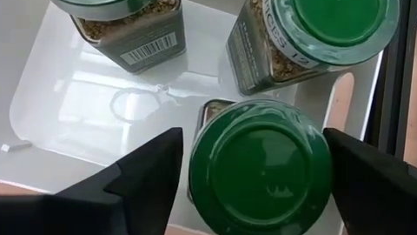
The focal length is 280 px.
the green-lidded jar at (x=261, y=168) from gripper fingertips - 2.7 centimetres
